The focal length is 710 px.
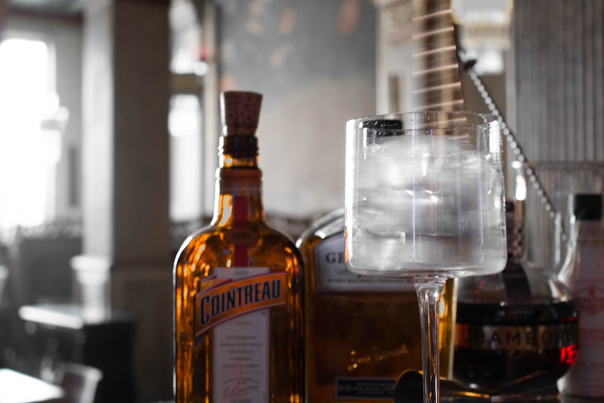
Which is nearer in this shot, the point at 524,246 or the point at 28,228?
the point at 524,246

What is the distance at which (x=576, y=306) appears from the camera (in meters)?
0.72

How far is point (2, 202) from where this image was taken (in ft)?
29.9

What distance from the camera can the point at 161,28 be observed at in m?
4.46

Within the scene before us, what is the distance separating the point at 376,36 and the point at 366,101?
19.8 inches

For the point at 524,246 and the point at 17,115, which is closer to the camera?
the point at 524,246

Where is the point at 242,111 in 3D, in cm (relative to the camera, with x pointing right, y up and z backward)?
(-5, 8, -62)

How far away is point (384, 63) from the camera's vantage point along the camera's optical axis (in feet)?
17.2

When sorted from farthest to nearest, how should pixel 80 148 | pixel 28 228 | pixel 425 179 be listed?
pixel 80 148, pixel 28 228, pixel 425 179

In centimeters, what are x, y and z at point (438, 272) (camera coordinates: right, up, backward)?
(9, -5, -47)

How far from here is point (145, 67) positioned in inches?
174

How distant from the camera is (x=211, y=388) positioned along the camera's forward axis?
614mm

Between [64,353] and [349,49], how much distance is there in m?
3.29

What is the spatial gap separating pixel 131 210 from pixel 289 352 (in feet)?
12.9

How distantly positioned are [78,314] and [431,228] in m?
3.41

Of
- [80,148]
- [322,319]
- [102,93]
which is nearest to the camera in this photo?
[322,319]

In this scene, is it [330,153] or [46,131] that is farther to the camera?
[46,131]

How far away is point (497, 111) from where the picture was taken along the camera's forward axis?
78 cm

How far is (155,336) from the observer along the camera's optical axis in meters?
4.60

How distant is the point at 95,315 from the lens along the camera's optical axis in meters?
3.61

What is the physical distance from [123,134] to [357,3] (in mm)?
2331

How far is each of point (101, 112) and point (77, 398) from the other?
1.78 meters

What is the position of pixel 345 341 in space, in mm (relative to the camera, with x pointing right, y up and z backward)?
(41, -131, -664)
